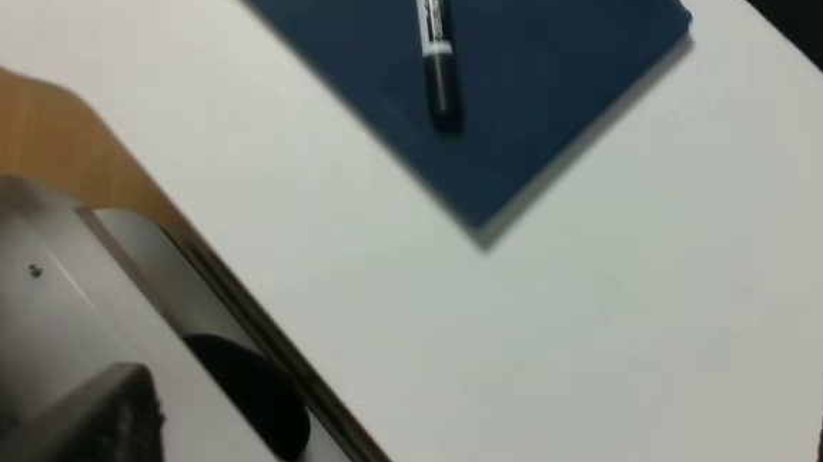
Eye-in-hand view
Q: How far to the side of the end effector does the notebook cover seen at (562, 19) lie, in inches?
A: Should be 2.0 inches right.
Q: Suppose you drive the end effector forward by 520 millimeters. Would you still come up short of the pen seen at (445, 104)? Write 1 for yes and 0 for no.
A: 0
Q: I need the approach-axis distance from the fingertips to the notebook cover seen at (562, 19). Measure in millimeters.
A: Approximately 340 millimeters.
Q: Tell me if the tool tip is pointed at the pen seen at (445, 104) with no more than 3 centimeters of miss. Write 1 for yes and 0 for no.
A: 0
